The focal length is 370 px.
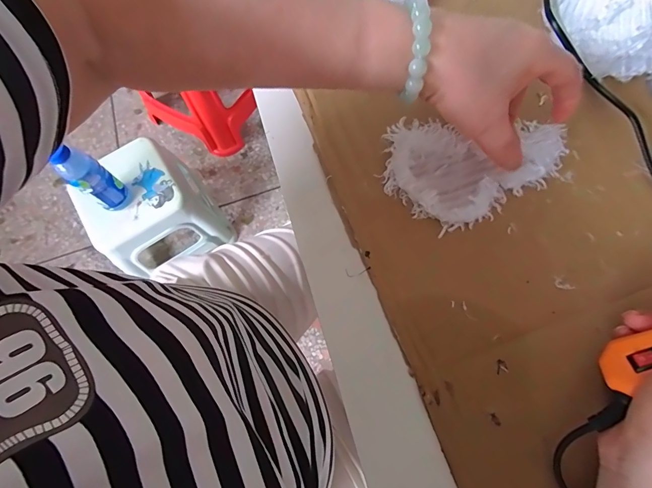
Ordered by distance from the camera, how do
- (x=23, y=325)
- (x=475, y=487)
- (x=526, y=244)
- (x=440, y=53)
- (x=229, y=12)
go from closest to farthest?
(x=23, y=325)
(x=229, y=12)
(x=440, y=53)
(x=475, y=487)
(x=526, y=244)

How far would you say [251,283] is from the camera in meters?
0.478

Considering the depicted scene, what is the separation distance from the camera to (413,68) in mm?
203

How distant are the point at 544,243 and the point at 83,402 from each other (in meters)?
0.288

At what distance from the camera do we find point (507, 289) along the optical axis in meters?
0.260

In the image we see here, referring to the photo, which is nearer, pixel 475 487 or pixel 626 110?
pixel 475 487

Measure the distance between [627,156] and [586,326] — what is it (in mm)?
139

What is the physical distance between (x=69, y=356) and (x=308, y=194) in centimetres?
19.2

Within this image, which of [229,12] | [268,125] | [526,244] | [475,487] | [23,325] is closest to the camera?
[23,325]

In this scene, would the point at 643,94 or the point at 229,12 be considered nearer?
the point at 229,12

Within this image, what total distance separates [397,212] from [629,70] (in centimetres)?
22.1

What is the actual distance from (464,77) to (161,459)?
0.244 m

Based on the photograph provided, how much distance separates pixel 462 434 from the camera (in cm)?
23.7

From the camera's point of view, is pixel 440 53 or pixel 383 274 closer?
pixel 440 53

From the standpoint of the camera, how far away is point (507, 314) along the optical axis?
0.256 metres

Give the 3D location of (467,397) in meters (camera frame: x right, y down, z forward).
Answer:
(0.091, 0.100, 0.241)

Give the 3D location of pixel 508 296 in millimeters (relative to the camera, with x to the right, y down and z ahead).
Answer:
(127, 36, 259)

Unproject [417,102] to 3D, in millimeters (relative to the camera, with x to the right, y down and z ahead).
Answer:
(72, -111, 291)

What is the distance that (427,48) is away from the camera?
19.8cm

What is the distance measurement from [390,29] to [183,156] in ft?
3.955

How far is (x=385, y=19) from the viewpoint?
7.88 inches

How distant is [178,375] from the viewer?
0.172 meters

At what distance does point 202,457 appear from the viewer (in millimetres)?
177
